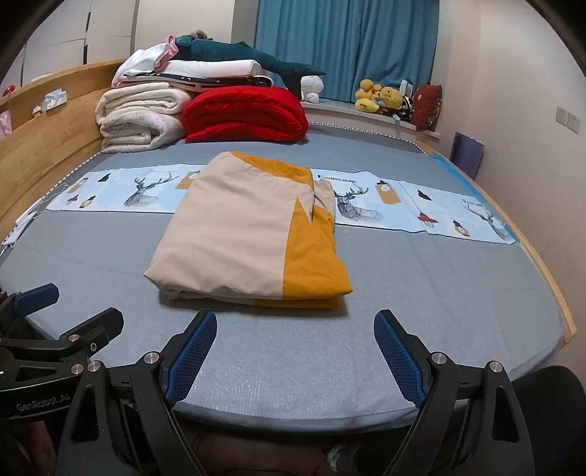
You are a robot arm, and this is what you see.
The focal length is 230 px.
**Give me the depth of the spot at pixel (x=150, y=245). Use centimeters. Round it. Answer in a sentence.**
The depth is 41 cm.

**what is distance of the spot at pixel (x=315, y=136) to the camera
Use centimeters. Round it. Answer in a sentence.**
I'd say 106 cm.

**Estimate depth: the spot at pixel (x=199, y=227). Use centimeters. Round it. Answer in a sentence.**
That's 34 cm.

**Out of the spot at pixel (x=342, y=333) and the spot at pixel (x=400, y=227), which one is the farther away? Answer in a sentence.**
The spot at pixel (x=400, y=227) is farther.

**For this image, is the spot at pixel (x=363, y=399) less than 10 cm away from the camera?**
No

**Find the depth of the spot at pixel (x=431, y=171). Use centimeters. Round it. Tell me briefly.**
90 cm or so.

